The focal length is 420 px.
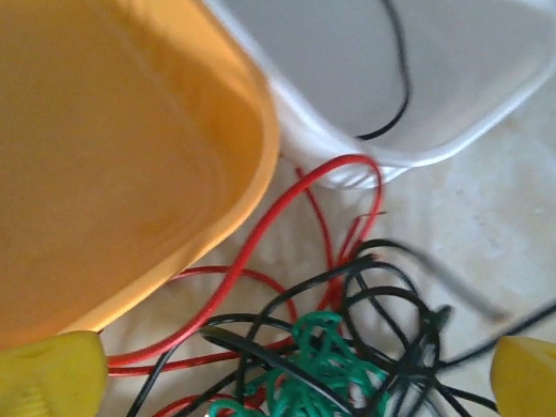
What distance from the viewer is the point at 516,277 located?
0.734 feet

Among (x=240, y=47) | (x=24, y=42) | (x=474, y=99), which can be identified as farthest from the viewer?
(x=474, y=99)

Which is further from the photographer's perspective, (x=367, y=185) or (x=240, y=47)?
(x=367, y=185)

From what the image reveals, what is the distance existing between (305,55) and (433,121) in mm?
85

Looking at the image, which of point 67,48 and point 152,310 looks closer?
point 152,310

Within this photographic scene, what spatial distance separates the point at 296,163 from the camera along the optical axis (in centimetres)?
20.3

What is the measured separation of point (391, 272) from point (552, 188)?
0.124m

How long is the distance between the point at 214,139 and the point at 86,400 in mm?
138

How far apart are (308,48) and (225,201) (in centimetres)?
10.9

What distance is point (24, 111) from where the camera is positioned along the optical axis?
20.0cm

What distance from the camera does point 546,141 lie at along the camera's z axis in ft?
0.849

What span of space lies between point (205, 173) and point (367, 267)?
9.0 centimetres

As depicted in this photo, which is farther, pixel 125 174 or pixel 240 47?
pixel 125 174

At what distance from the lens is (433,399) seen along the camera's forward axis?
0.194 m

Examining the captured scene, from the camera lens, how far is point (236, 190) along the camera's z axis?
0.634 ft

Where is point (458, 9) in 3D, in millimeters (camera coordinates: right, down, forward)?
(112, -124, 254)

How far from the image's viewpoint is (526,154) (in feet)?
0.828

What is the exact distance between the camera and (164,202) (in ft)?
0.649

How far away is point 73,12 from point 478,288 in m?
0.257

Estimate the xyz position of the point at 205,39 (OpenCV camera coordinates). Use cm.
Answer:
(-2.9, -6.7, 16.6)

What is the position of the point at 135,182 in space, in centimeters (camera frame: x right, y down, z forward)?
(-6.6, -1.2, 19.8)

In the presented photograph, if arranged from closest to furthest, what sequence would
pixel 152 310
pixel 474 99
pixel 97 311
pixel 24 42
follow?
pixel 97 311
pixel 152 310
pixel 24 42
pixel 474 99

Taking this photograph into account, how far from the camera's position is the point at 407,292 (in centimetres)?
20.1
